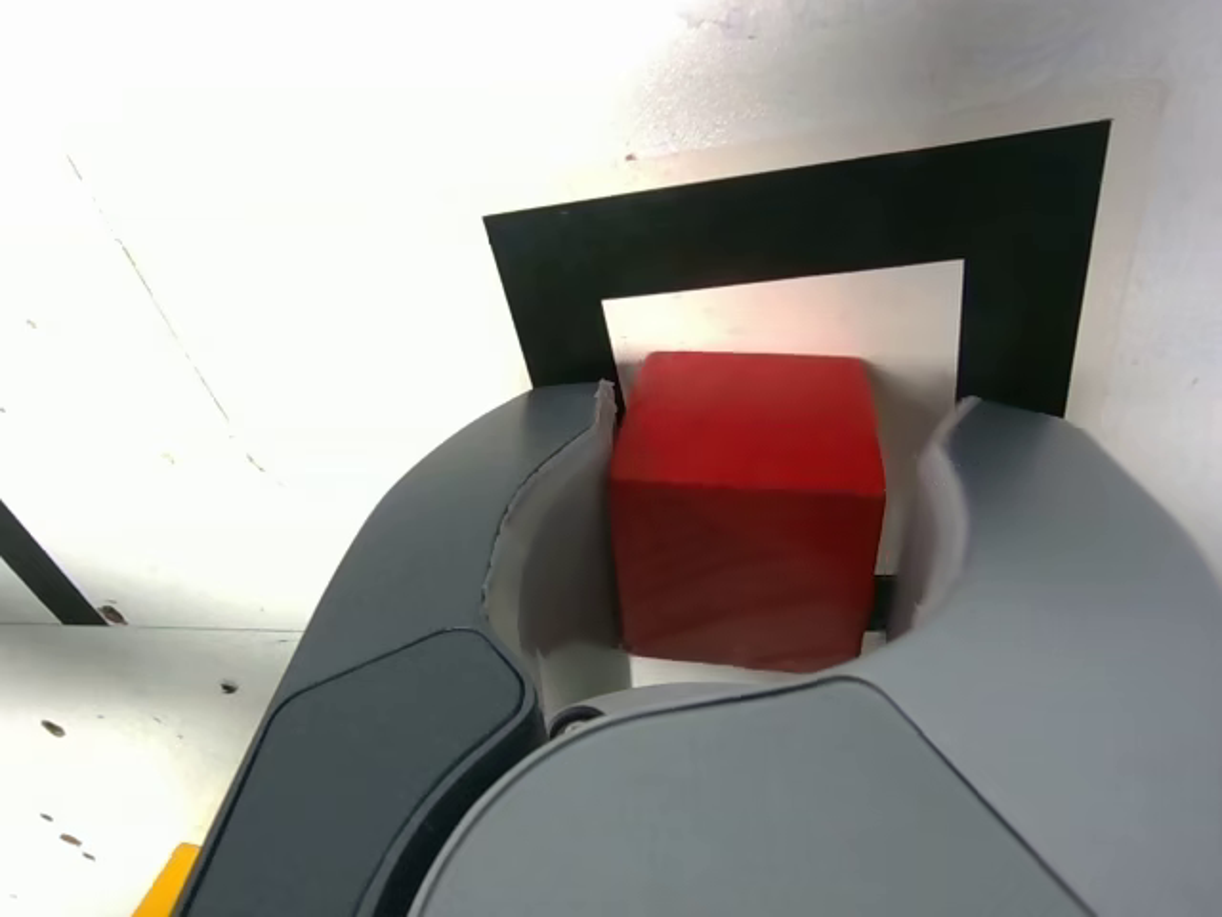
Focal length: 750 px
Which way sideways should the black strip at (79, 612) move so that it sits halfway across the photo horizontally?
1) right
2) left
1
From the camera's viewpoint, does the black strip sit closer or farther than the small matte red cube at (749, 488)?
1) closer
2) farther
2
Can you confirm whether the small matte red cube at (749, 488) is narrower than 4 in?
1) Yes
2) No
1
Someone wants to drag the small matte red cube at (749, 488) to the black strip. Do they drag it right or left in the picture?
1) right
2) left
2
